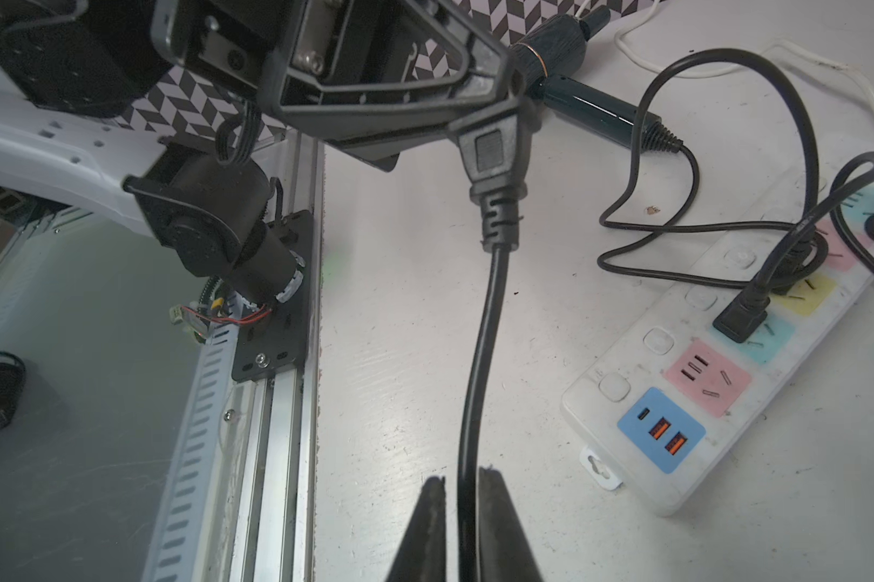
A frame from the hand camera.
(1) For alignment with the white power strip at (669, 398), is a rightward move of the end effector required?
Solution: Yes.
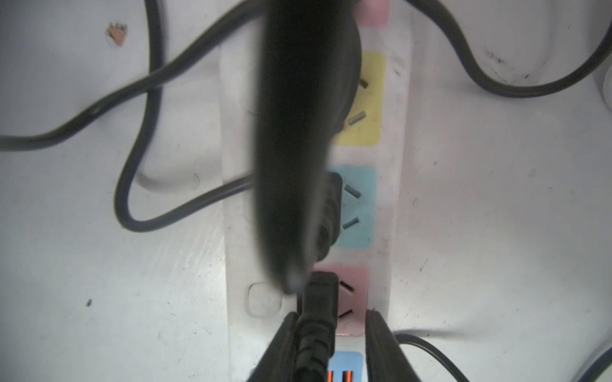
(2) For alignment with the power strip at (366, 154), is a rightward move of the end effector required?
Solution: Yes.
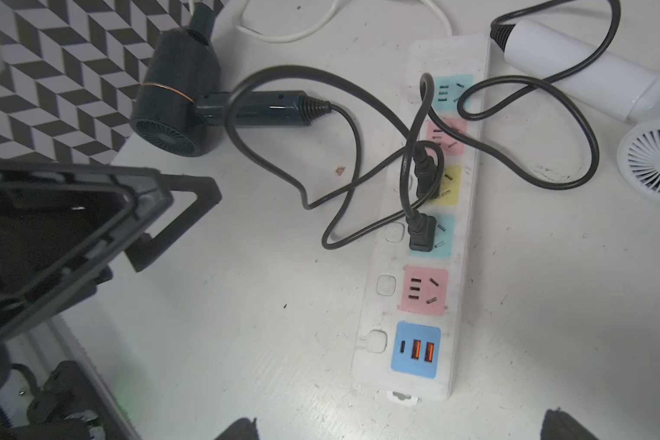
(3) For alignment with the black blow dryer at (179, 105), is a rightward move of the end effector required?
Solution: No.
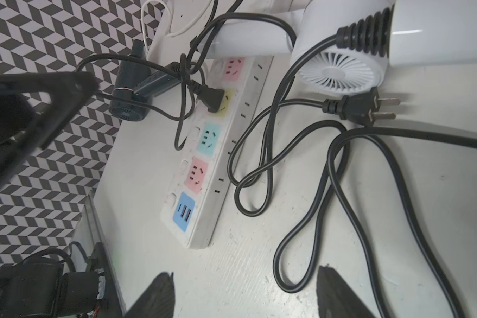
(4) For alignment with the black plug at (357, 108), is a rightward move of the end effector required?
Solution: Yes.
